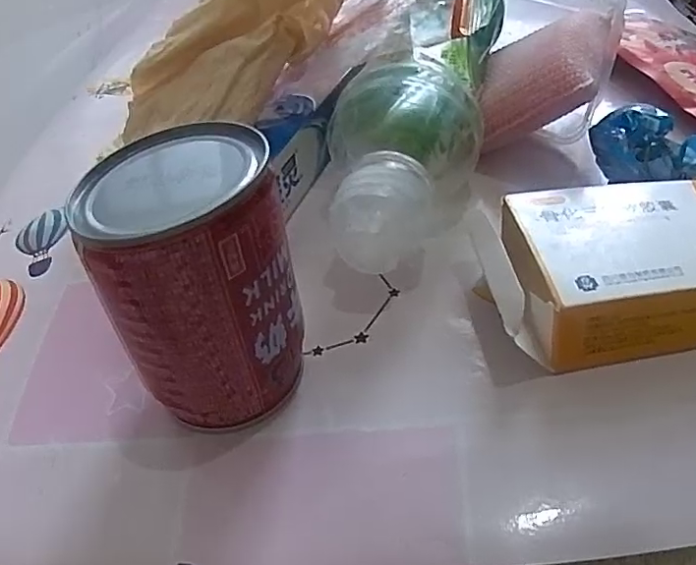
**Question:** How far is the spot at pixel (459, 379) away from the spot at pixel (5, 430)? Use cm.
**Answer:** 19.5 centimetres

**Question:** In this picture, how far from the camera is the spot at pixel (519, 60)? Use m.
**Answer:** 0.290 metres

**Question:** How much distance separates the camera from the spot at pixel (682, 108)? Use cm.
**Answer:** 34.7 centimetres

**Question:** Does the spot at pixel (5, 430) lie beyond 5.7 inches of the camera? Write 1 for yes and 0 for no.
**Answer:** 1

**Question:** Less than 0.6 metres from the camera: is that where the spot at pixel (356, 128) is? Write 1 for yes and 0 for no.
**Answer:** 1

